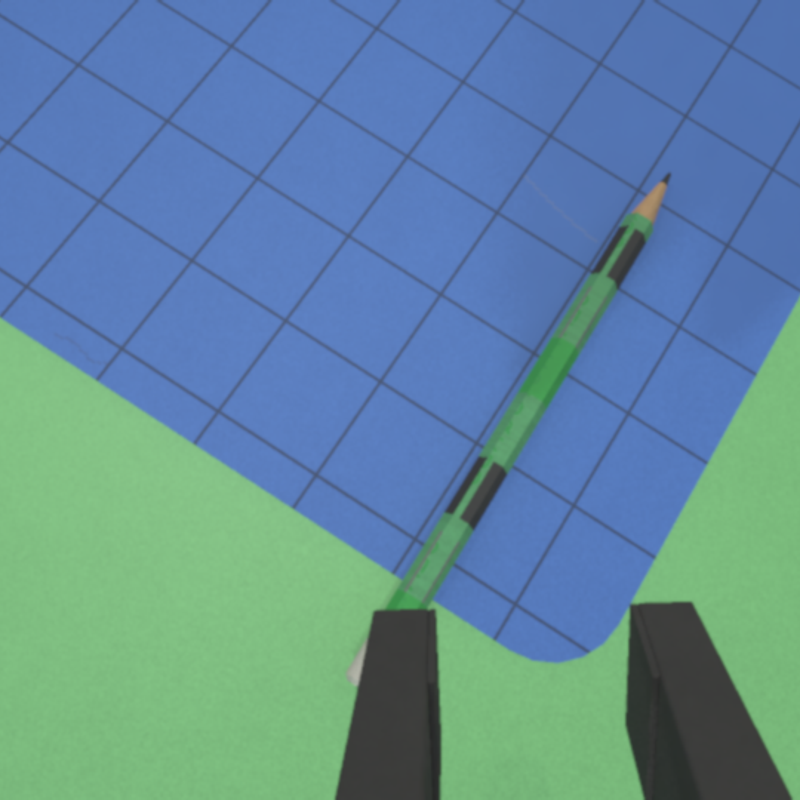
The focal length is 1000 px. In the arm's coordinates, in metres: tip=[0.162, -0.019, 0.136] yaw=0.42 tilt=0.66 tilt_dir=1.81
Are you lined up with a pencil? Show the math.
Pencil: pixel (523, 415)
Spot straight below the gripper: (466, 673)
Error right in the picture: about 0.014 m
Error up in the picture: about 0.056 m
Picture right, in the arm's axes = (cos(yaw), sin(yaw)) = (cos(0.42), sin(0.42)) = (0.913, 0.408)
Picture up, in the arm's axes = (-sin(yaw), cos(yaw)) = (-0.408, 0.913)
Move = error right * picture right + error up * picture up = 0.014 * (0.913, 0.408) + 0.056 * (-0.408, 0.913) = (-0.010, 0.057) m
New position = tip + move = (0.162, -0.019) + (-0.010, 0.057) = (0.152, 0.038) m
Distance to move = sqrt((-0.010)^2 + 0.057^2) = 0.058 m
Lined up (within 0.02 m)? 0.058 >= 0.02, so no
